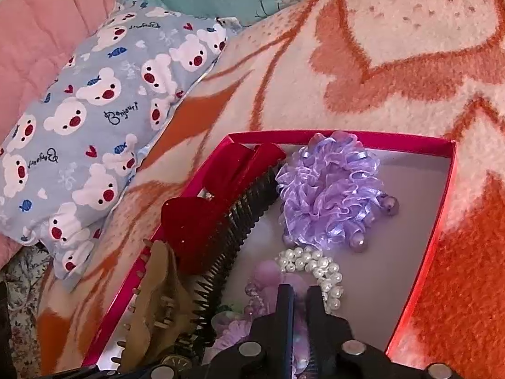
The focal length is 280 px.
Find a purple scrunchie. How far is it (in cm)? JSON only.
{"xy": [330, 187], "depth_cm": 16.5}
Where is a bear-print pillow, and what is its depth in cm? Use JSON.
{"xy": [52, 185], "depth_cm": 29.9}
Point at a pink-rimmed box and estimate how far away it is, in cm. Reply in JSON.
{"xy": [384, 278], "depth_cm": 14.6}
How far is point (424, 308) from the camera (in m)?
0.130
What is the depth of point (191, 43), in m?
0.412
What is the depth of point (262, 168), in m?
0.227
